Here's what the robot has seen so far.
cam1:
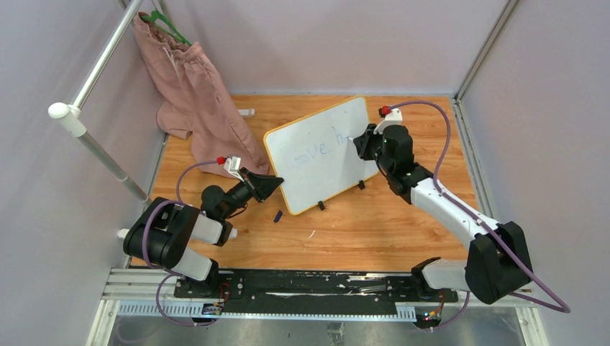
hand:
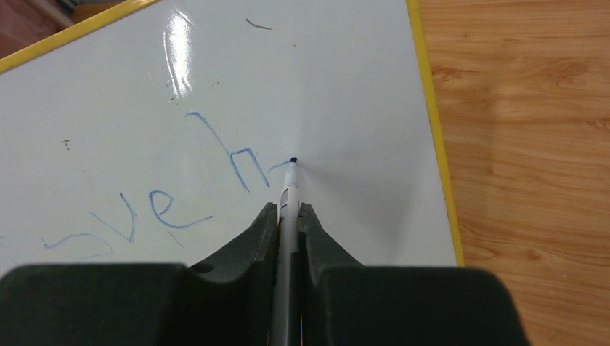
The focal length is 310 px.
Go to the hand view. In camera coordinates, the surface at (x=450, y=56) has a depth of 36 cm.
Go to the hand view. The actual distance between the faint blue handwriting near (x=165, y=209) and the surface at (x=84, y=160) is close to 5 cm.
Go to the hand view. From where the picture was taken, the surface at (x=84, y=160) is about 18 cm away.
